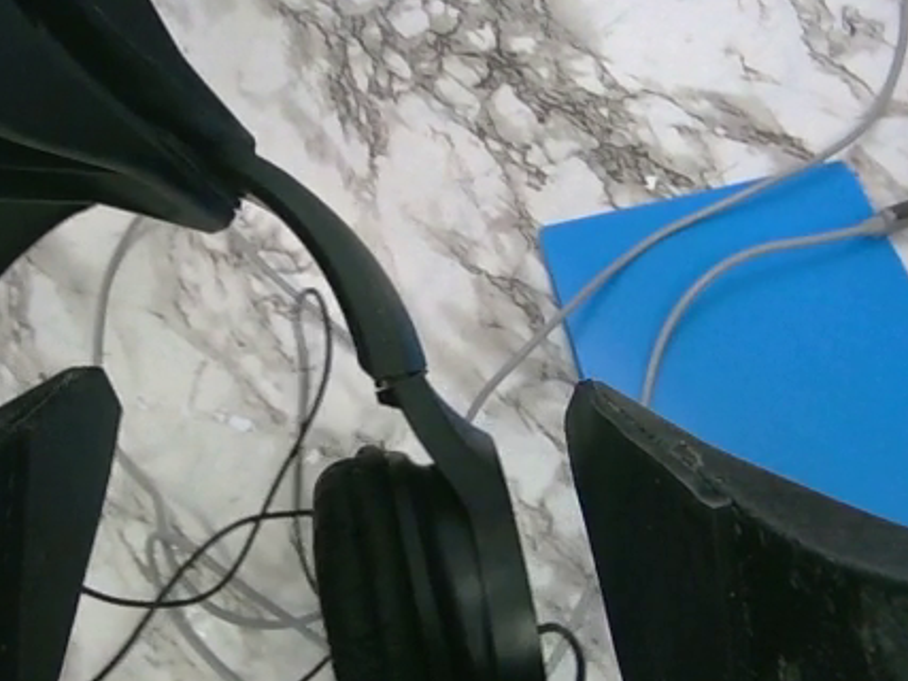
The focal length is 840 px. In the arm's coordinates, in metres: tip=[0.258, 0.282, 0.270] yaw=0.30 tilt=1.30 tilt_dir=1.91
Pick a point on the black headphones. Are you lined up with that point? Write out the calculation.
Black headphones: pixel (426, 596)
Spot straight below the gripper: (433, 567)
Offset right in the picture ≈ 0.016 m
Offset up in the picture ≈ -0.033 m
Picture right, in the arm's axes = (cos(yaw), sin(yaw)) = (cos(0.30), sin(0.30)) = (0.955, 0.296)
Picture up, in the arm's axes = (-sin(yaw), cos(yaw)) = (-0.296, 0.955)
Move = offset right × picture right + offset up × picture up = 0.016 × (0.955, 0.296) + (-0.033) × (-0.296, 0.955) = (0.025, -0.027) m
Goal = tip + move = (0.258, 0.282) + (0.025, -0.027) = (0.283, 0.255) m
Distance to move = √(0.025² + (-0.027)²) = 0.037 m
Lined up (within 0.02 m)? 0.037 ≥ 0.02, so no
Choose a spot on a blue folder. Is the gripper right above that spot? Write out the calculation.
Blue folder: pixel (813, 367)
Spot straight below the gripper: (433, 567)
Offset right in the picture ≈ 0.175 m
Offset up in the picture ≈ 0.079 m
Picture right, in the arm's axes = (cos(yaw), sin(yaw)) = (cos(0.30), sin(0.30)) = (0.955, 0.296)
Picture up, in the arm's axes = (-sin(yaw), cos(yaw)) = (-0.296, 0.955)
Move = offset right × picture right + offset up × picture up = 0.175 × (0.955, 0.296) + 0.079 × (-0.296, 0.955) = (0.144, 0.127) m
Goal = tip + move = (0.258, 0.282) + (0.144, 0.127) = (0.402, 0.409) m
Distance to move = √(0.144² + 0.127²) = 0.192 m
Lined up (within 0.02 m)? 0.192 ≥ 0.02, so no
